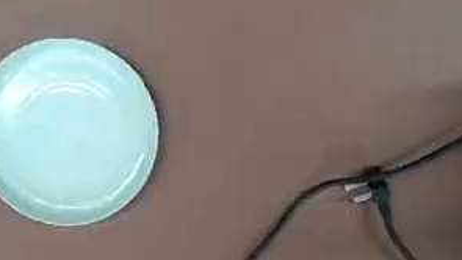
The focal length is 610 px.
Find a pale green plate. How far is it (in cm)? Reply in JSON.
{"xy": [63, 121], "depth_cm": 61.2}
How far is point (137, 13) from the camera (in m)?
0.60
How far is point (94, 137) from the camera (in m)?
0.61
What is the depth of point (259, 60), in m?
0.61
